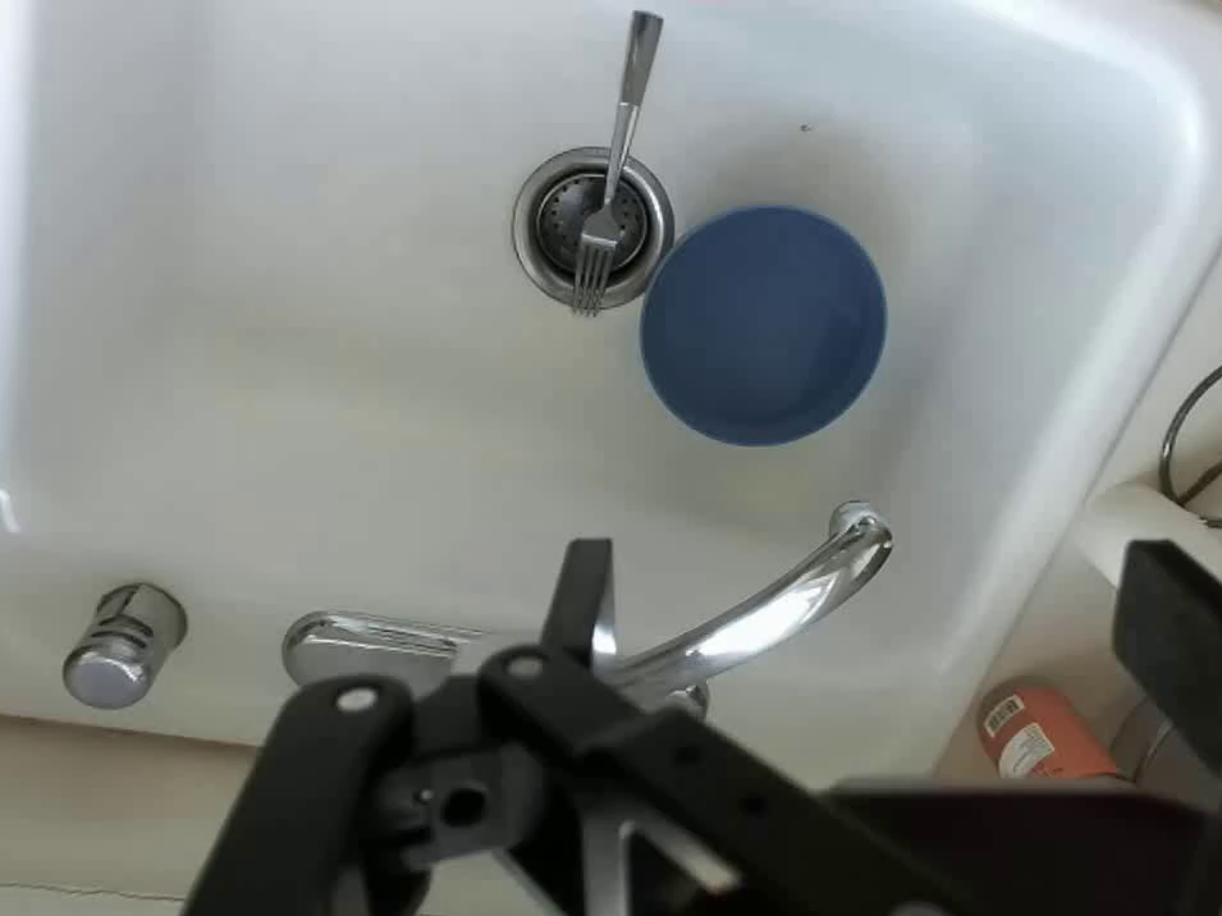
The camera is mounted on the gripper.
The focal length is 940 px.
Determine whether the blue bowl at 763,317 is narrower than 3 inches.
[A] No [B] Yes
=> [A]
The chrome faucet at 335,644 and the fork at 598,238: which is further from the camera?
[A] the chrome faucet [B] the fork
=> [B]
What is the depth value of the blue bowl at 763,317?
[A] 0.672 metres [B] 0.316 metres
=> [A]
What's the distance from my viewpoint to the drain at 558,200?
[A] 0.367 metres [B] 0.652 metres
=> [B]
